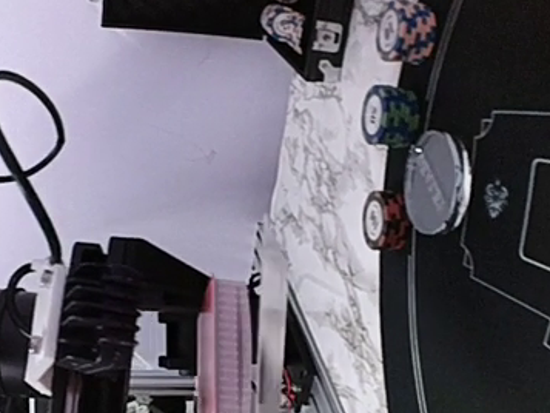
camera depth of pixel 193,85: 27.3in
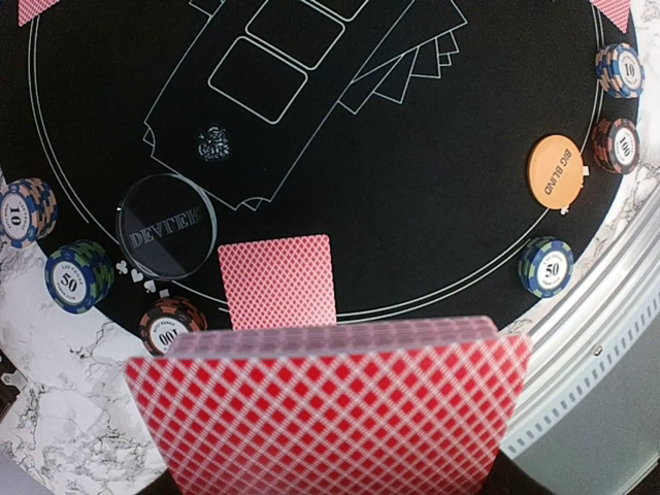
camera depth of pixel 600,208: 8.0in
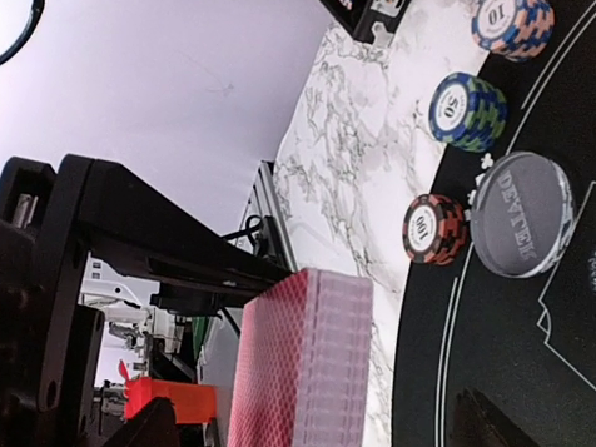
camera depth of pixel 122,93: 22.0in
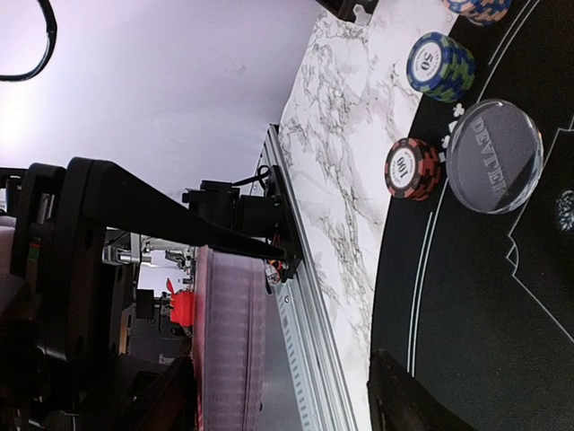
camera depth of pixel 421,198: 7.4in
